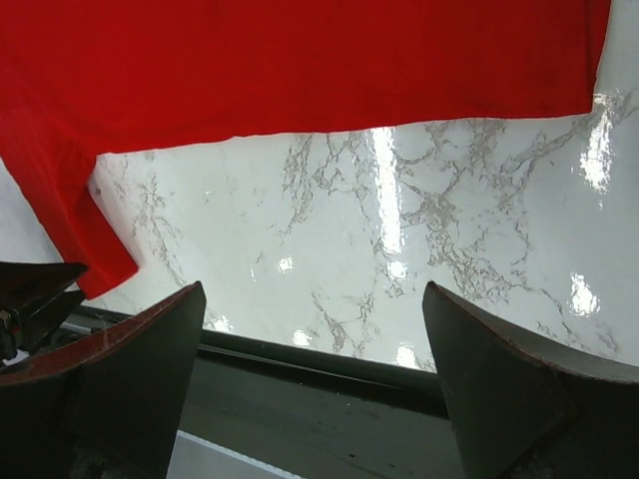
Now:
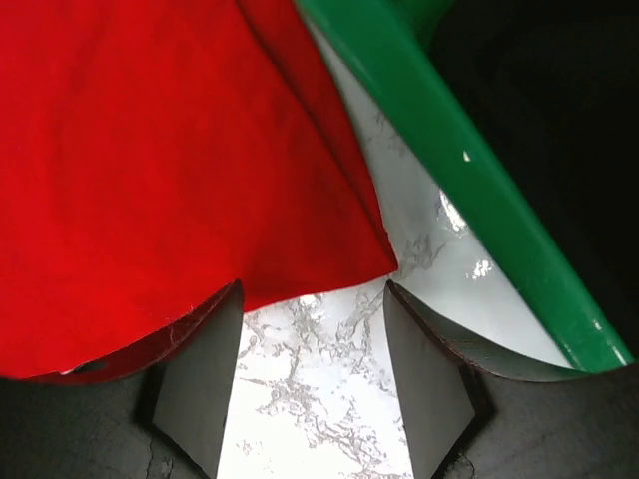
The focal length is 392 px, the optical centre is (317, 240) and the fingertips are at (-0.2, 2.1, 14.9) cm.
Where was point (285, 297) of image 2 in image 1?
[478, 115]
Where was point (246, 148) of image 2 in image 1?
out of view
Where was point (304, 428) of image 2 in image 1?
[432, 244]
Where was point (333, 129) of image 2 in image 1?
out of view
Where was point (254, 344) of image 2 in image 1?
[429, 155]
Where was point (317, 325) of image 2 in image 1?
[489, 152]
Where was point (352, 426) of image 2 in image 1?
[473, 256]
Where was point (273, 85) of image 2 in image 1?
out of view
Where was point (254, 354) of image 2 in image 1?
[424, 164]
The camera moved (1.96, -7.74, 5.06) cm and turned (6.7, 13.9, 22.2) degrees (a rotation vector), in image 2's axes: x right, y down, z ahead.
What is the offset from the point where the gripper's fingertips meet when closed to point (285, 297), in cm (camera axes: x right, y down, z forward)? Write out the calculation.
Match in image 1: (478, 115)
Lens distortion: small
Without the rotation = (478, 115) rotated by (-6.7, -13.9, -22.2) degrees = (329, 139)
Shift in y = 139 - 297 = -158 px
Pixels from centre = 139 - 240 = -101 px
Depth = (focal length · move down - pixels from centre · move ahead) / shift = (392 · (-7.74) - (-101) · 5.06) / (-158) = (-3034.08 - (-511.06)) / (-158) = -2523.02 / (-158) = 16.0 cm
Right of the camera = (x - centre x) · depth / focal length = (285 - 317) · 16.0 / 392 = -1.3 cm
Down from the camera = (y - centre y) · depth / focal length = (297 - 240) · 16.0 / 392 = 2.3 cm
Offset = (right, down, depth) - fingertips = (-1.3, 2.3, 16.0) - (-0.2, 2.1, 14.9) = (-1.1, 0.2, 1.1) cm
Between the fingers? yes
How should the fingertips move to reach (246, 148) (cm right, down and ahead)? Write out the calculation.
Match in image 1: out of view, so can't triangulate
Estimated depth ≈ 13.9 cm
Right of the camera = (x - centre x) · depth / focal length = (246 - 317) · 13.9 / 392 = -2.5 cm
Down from the camera = (y - centre y) · depth / focal length = (148 - 240) · 13.9 / 392 = -3.3 cm
Offset = (right, down, depth) - fingertips = (-2.5, -3.3, 13.9) - (-0.2, 2.1, 14.9) = (-2.3, -5.4, -1.0) cm
Between the fingers? no
